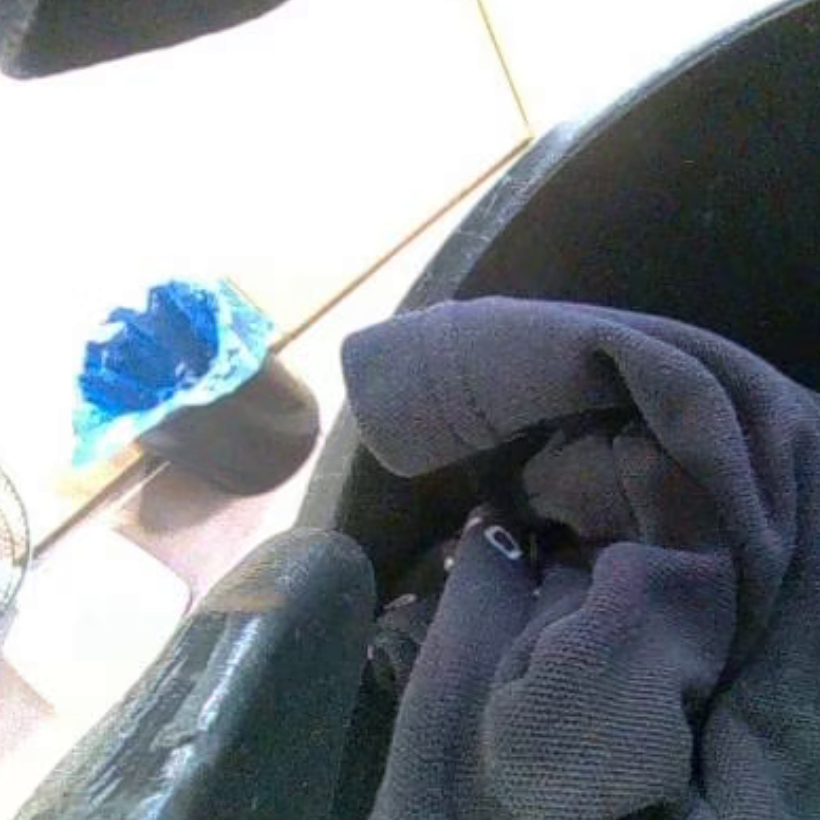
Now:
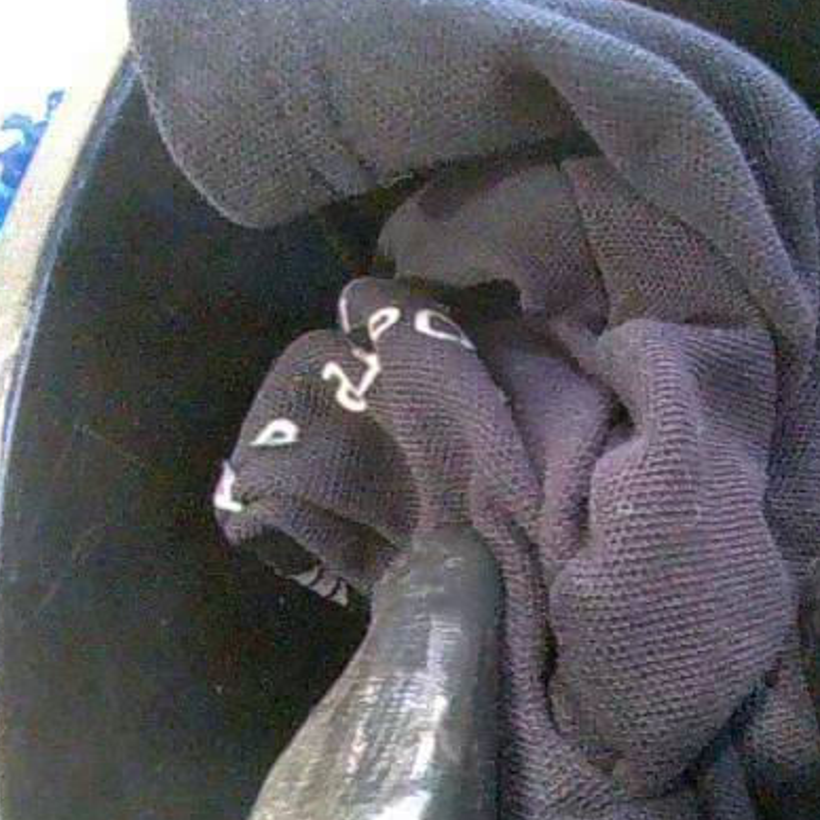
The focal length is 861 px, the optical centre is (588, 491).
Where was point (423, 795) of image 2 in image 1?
on the gripper
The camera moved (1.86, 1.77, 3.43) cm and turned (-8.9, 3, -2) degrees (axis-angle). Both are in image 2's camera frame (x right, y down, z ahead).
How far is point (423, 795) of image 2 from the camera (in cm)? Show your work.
Match in image 1: it moves with the camera, so can't triangulate
Estimated depth ≈ 6.0 cm
